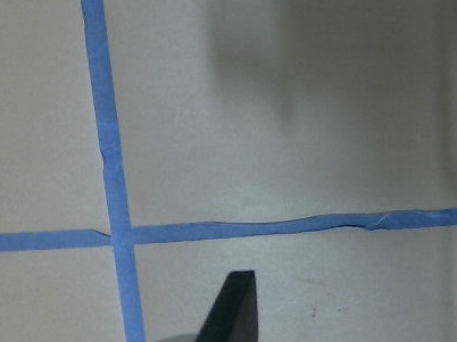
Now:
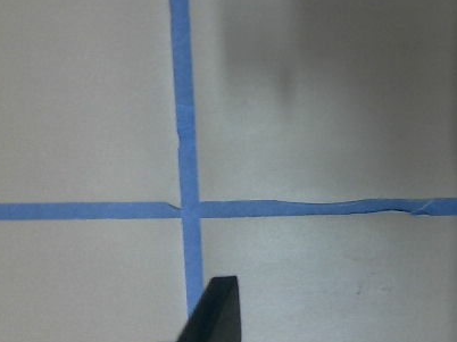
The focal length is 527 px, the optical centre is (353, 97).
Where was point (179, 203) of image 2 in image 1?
[108, 230]
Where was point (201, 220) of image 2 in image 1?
[135, 247]
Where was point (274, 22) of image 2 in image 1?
[202, 26]
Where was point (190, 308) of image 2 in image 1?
[129, 341]
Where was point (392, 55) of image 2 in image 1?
[337, 58]
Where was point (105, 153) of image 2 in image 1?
[21, 179]
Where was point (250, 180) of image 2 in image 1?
[186, 201]
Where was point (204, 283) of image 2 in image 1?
[142, 314]
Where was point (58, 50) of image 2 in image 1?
out of view
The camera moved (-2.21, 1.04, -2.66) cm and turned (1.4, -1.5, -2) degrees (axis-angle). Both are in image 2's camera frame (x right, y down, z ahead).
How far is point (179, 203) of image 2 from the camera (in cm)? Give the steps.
Match in image 1: (108, 230)
Lens distortion: small
Without the rotation = (108, 230) rotated by (-1.4, 1.5, 2) degrees = (118, 234)
Parallax in x = 118 - 179 = -61 px
Pixels from centre = 118 - 353 = -235 px
Depth = (focal length × move right - pixels from centre × move ahead) / parallax = (527 × (-2.21) - (-235) × (-2.66)) / (-61) = (-1164.67 - 625.1) / (-61) = -1789.77 / (-61) = 29.3 cm
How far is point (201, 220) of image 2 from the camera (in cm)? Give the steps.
Match in image 1: (135, 247)
Lens distortion: small
Without the rotation = (135, 247) rotated by (-1.4, 1.5, 2) degrees = (144, 252)
Parallax in x = 144 - 201 = -57 px
Pixels from centre = 144 - 353 = -209 px
Depth = (focal length × move right - pixels from centre × move ahead) / parallax = (527 × (-2.21) - (-209) × (-2.66)) / (-57) = (-1164.67 - 555.94) / (-57) = -1720.61 / (-57) = 30.2 cm
